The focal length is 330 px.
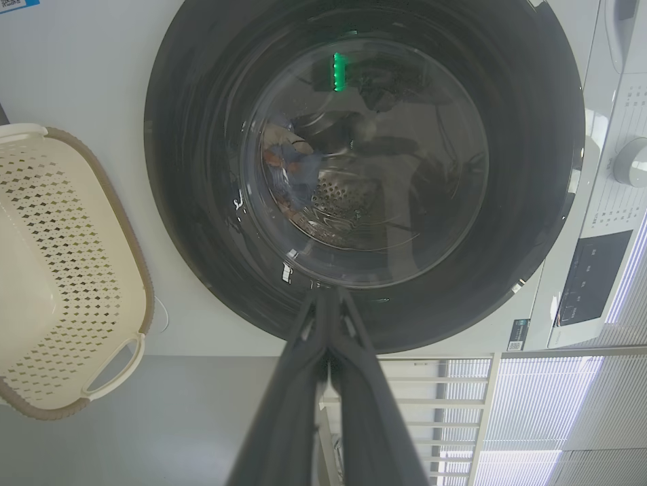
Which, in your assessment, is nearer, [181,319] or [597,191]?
[597,191]

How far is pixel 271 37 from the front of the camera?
1.017 ft

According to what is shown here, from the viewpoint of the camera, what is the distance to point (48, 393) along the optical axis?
0.369 metres

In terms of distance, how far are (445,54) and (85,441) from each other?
723mm

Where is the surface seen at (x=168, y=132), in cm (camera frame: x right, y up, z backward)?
(-16.3, 11.6, -34.8)

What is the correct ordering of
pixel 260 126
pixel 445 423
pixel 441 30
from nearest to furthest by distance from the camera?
pixel 441 30 < pixel 260 126 < pixel 445 423

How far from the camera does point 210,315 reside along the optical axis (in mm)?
519

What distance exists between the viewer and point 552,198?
1.053 feet

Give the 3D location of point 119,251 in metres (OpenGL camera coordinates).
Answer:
(-0.282, -0.012, -0.463)

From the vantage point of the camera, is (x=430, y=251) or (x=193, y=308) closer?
(x=430, y=251)

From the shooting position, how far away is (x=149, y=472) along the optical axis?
2.125ft

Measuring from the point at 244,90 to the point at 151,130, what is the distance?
0.107m

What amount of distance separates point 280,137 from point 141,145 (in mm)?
167

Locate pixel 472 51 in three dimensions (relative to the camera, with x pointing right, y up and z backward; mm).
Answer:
(138, 178, -293)

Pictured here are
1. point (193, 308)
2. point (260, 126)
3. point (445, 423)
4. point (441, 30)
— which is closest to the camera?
point (441, 30)

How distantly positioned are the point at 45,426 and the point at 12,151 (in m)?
0.370

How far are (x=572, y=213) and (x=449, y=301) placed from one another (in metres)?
0.174

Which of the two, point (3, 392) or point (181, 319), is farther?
point (181, 319)

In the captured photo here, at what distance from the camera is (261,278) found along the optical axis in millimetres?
421

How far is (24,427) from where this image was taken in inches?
16.76

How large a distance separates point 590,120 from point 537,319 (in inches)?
10.38

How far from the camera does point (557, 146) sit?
298mm

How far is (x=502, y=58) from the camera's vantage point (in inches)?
11.17
